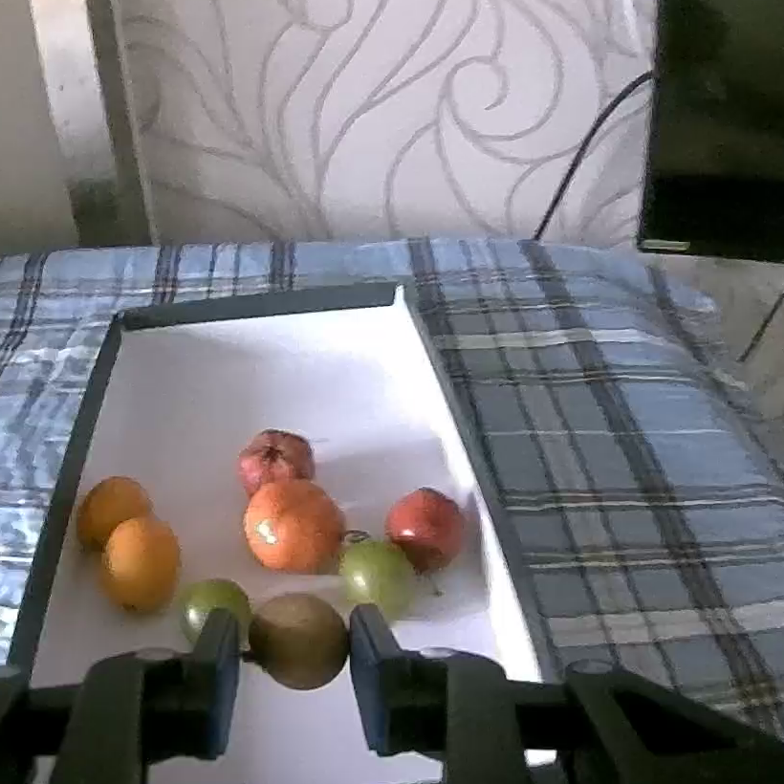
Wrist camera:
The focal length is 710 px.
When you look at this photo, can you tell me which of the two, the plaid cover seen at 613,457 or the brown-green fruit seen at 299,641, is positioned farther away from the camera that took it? I'd go with the plaid cover.
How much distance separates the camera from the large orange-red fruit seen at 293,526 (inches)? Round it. Roughly 11 in from the viewpoint.
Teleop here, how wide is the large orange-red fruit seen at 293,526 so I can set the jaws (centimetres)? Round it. 4 cm wide.
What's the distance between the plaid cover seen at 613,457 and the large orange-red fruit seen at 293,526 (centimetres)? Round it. About 17 cm, straight-line.
